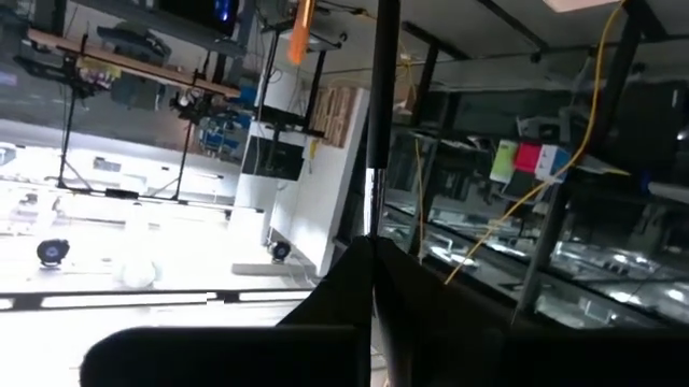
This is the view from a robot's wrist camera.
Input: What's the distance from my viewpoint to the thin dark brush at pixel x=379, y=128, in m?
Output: 0.099 m
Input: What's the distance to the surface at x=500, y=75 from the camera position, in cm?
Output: 315.7 cm
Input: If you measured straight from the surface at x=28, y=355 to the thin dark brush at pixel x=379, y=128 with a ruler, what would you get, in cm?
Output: 337.7 cm
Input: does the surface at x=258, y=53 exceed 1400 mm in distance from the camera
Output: yes
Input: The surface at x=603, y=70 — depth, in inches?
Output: 87.8 in
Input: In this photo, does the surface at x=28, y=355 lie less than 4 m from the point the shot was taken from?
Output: yes
